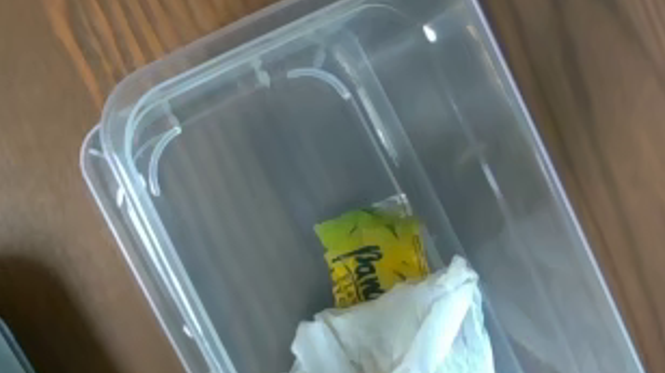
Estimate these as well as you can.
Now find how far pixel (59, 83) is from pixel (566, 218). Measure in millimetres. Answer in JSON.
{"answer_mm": 265}
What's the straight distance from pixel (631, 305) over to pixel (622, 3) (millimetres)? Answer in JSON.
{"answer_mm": 168}
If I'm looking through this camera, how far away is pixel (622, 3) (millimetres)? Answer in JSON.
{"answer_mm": 406}
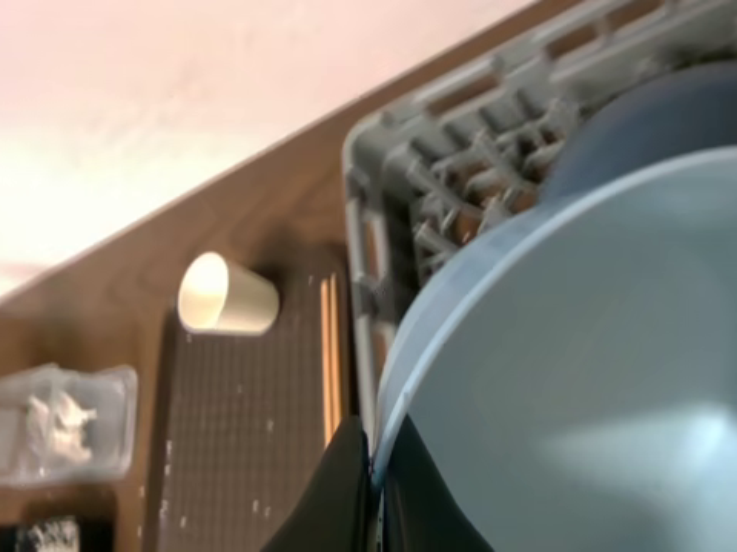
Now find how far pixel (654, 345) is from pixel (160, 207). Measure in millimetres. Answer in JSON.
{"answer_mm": 736}
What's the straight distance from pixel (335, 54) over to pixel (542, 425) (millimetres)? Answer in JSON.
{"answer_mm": 458}
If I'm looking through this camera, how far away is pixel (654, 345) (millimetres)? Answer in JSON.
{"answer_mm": 132}
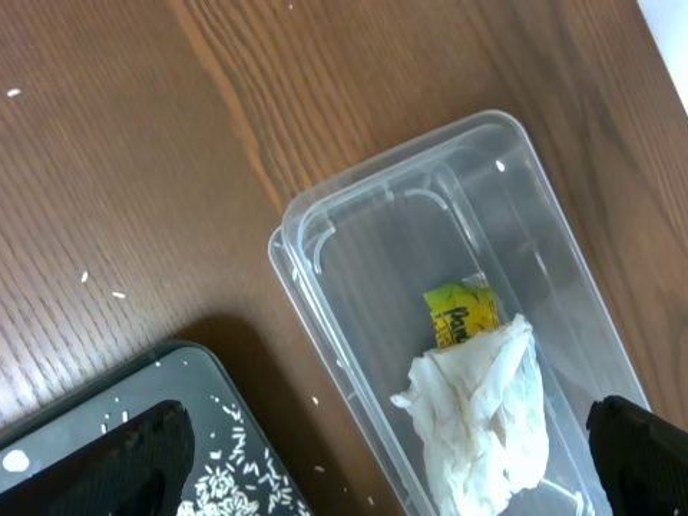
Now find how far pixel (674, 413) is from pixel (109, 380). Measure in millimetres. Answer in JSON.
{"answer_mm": 429}
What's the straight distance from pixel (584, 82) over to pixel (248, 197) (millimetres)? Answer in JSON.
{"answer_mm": 283}
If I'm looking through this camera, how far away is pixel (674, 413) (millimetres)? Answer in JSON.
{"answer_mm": 366}
